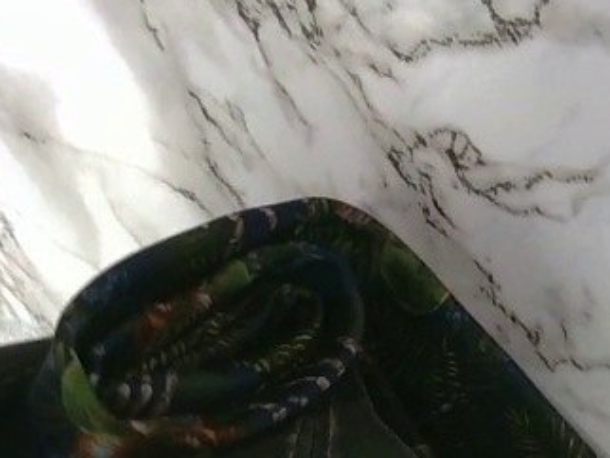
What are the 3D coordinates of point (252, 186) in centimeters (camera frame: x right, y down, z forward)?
(-1.0, -0.8, 15.1)

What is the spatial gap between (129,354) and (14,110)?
11.2 centimetres

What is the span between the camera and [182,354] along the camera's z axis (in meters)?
0.11

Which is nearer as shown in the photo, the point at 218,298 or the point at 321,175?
the point at 218,298

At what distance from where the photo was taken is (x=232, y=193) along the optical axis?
15.5 centimetres

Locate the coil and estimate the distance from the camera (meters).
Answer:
[209,334], 0.113 meters

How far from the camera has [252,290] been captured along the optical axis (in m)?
0.12

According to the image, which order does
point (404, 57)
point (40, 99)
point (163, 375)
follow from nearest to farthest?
point (163, 375), point (404, 57), point (40, 99)

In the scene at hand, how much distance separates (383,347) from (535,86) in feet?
0.17

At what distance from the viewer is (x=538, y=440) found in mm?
131

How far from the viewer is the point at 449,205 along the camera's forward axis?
0.413ft

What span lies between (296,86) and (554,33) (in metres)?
0.05

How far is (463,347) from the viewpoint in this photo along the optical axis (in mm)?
132

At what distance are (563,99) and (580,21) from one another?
1.1 cm

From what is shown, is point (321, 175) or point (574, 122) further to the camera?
point (321, 175)

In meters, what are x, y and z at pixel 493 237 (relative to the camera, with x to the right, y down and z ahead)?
(0.032, 0.001, 0.123)

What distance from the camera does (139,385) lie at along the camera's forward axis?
9.6 cm

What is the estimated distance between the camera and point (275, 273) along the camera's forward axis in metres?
0.12
